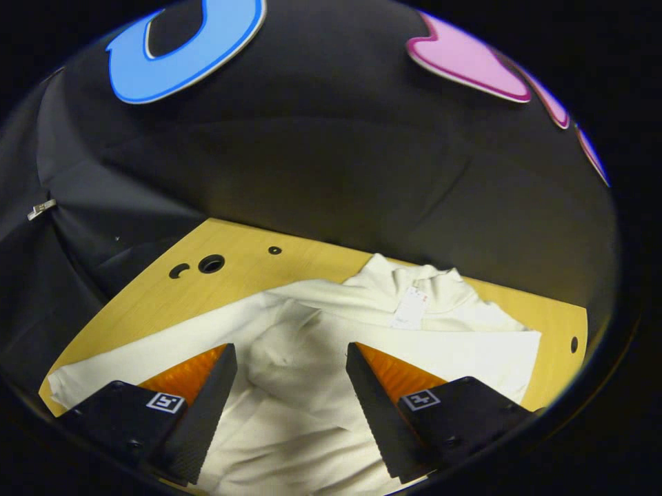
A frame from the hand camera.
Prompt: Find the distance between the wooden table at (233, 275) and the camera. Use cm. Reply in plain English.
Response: The distance from the camera to the wooden table at (233, 275) is 34.3 cm.

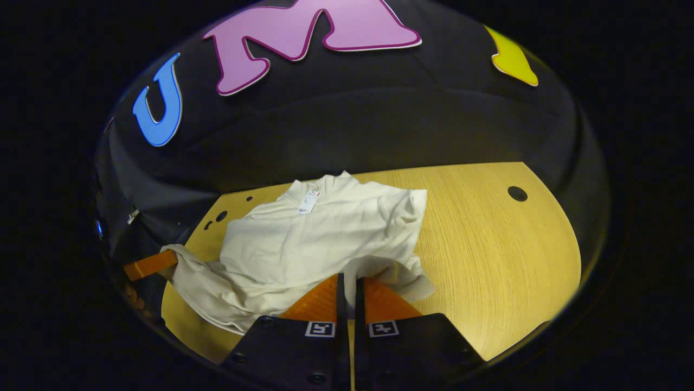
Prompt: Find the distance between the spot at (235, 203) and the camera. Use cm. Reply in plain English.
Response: The distance from the camera to the spot at (235, 203) is 50.5 cm.

